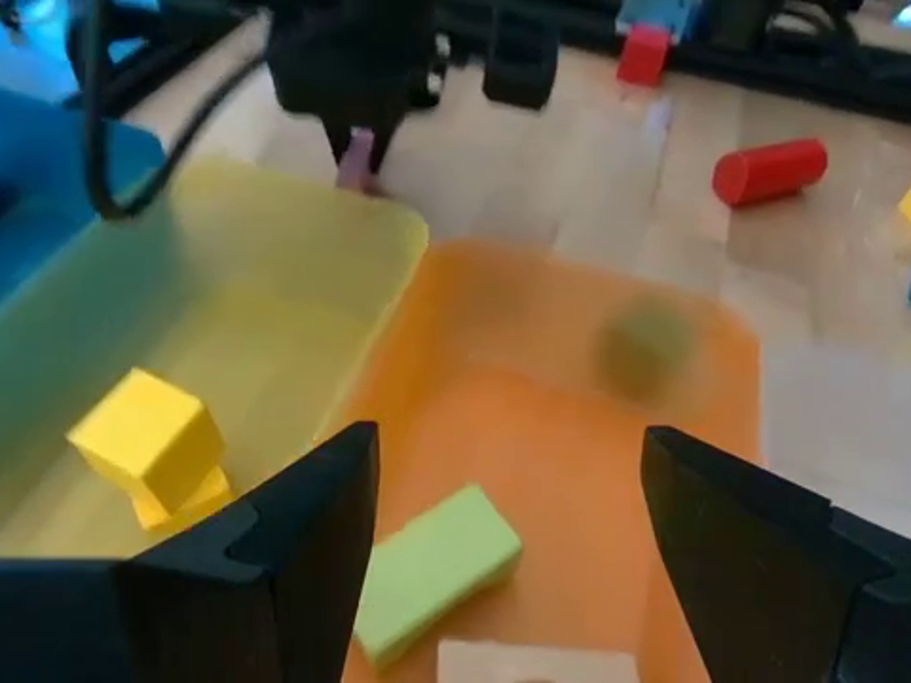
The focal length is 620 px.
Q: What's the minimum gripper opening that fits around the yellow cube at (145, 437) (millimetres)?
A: Close to 41 mm.
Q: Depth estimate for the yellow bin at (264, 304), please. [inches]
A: Maybe 12.0 in.
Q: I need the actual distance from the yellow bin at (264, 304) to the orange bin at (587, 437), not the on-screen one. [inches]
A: Estimated: 6.6 in.
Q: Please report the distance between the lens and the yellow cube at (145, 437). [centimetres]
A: It's 18.8 cm away.
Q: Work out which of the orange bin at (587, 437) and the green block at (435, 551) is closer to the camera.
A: Looks like the green block.
